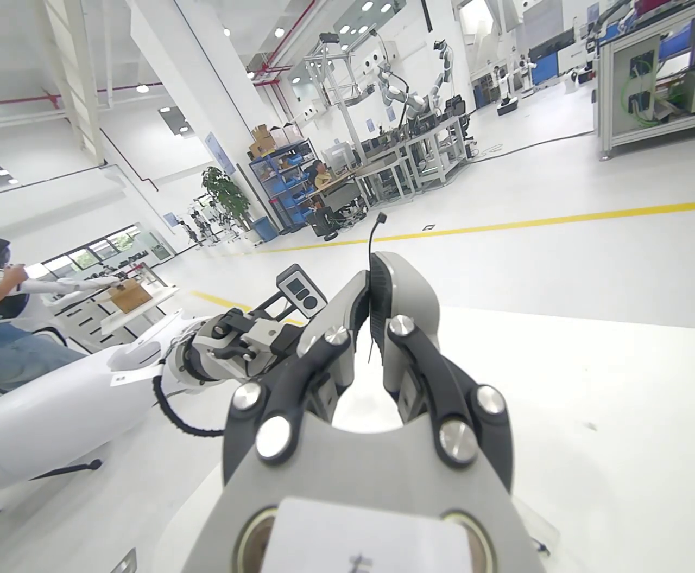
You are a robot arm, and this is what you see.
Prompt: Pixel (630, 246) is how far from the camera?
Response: 141.5 cm

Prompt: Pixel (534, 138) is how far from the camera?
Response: 377.8 cm

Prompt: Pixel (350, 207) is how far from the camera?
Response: 431.4 cm

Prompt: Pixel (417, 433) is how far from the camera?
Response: 6.0 cm

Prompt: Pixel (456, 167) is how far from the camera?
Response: 417.7 cm

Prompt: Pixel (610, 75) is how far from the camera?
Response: 201.7 cm

